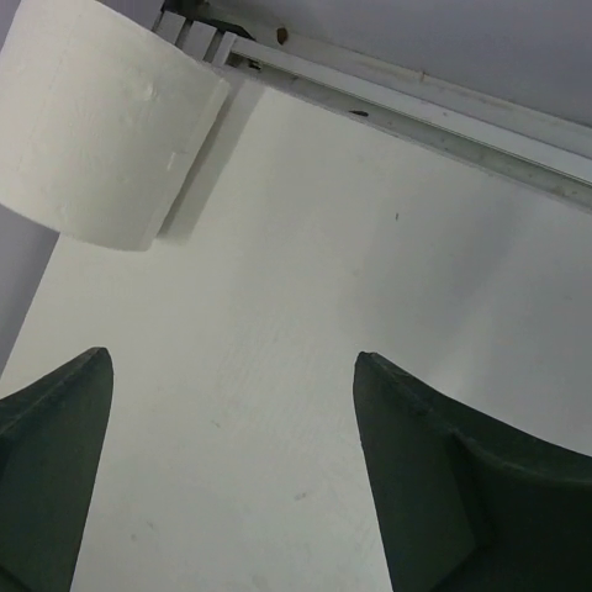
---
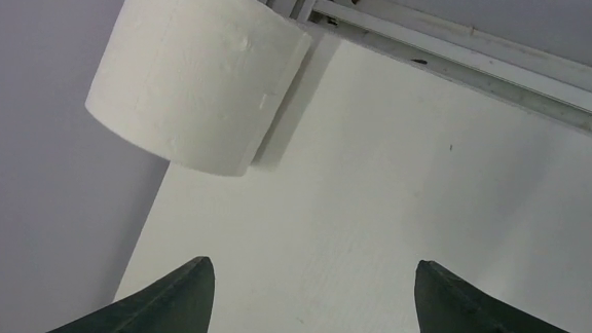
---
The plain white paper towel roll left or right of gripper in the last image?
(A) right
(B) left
B
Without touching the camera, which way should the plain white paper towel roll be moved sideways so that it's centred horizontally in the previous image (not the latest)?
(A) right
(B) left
A
